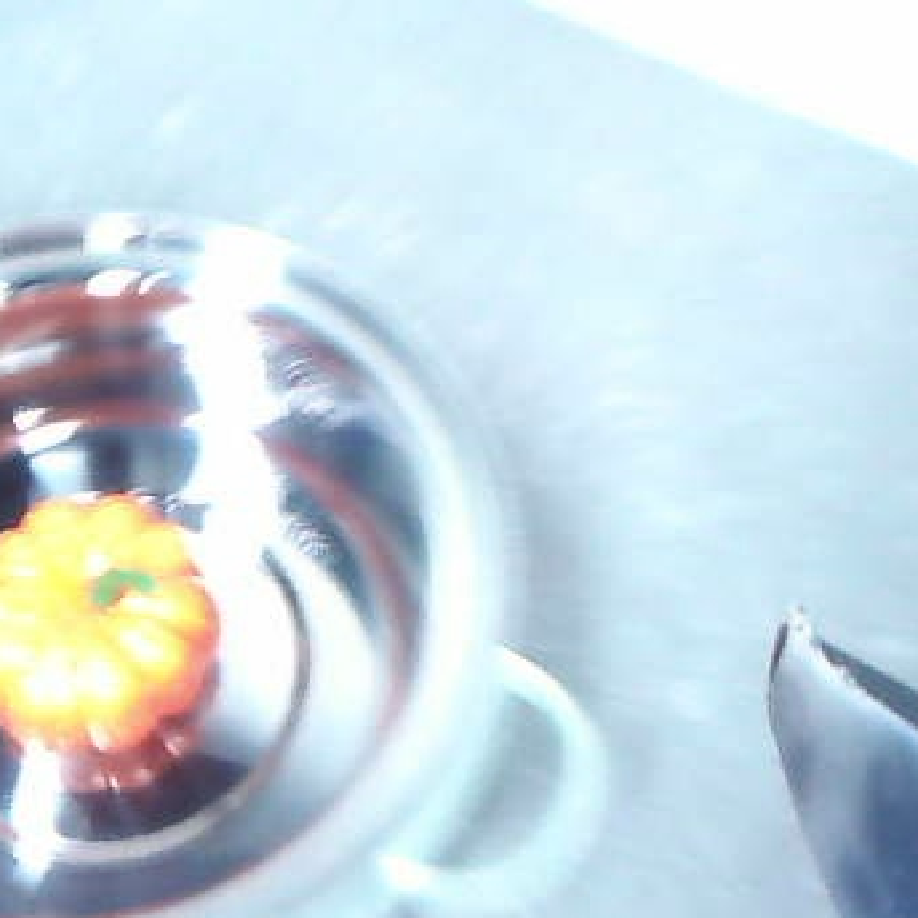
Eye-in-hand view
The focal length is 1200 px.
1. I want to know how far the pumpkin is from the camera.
Roughly 353 mm from the viewpoint.
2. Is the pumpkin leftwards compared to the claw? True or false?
true
